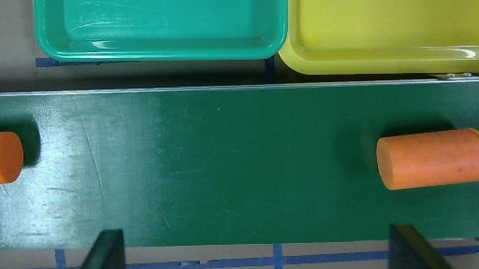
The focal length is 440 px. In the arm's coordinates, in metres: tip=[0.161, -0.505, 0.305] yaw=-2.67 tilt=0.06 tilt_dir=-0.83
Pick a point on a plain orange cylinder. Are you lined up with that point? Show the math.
Plain orange cylinder: at (449, 157)
Where the gripper would land: (240, 129)
Gap right in the picture ≈ 0.181 m
Gap up in the picture ≈ -0.025 m
Picture right, in the arm's axes = (cos(yaw), sin(yaw)) = (cos(-2.67), sin(-2.67)) = (-0.891, -0.454)
Picture up, in the arm's axes = (-sin(yaw), cos(yaw)) = (0.454, -0.891)
Move = gap right × picture right + gap up × picture up = 0.181 × (-0.891, -0.454) + (-0.025) × (0.454, -0.891) = (-0.173, -0.060) m
Target = tip + move = (0.161, -0.505) + (-0.173, -0.060) = (-0.012, -0.565) m
Length of the move = √((-0.173)² + (-0.060)²) = 0.183 m
Lined up (within 0.02 m)? 0.183 ≥ 0.02, so no
